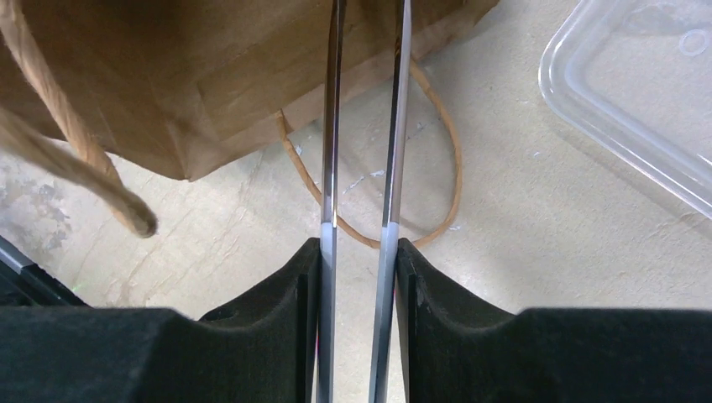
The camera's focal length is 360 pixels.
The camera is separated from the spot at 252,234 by 0.253 meters.
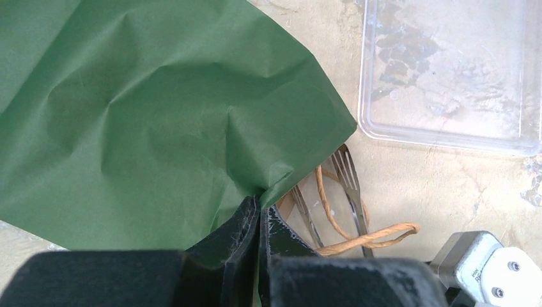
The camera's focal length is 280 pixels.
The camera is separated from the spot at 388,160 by 0.327 meters.
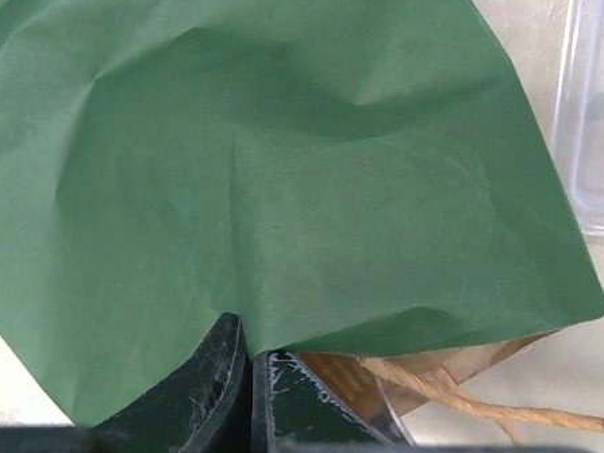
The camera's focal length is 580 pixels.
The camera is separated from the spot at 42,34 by 0.211 meters.
